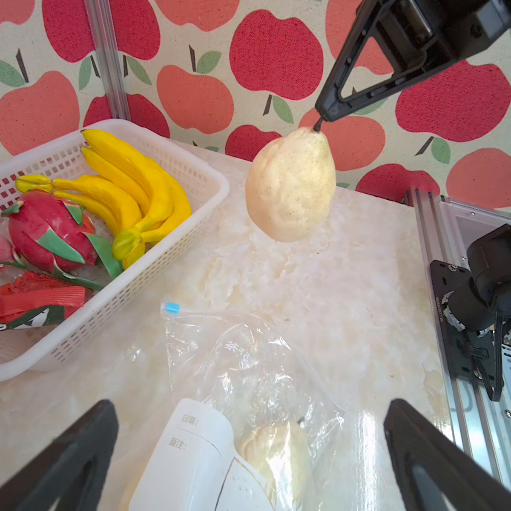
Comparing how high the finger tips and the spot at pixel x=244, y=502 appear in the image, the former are higher.
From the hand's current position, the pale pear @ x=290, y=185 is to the right.
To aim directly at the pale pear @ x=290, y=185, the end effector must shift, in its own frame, up.
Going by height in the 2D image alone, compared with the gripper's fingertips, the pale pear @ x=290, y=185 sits higher.
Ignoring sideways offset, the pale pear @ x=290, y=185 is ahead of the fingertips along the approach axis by 12.7 centimeters.
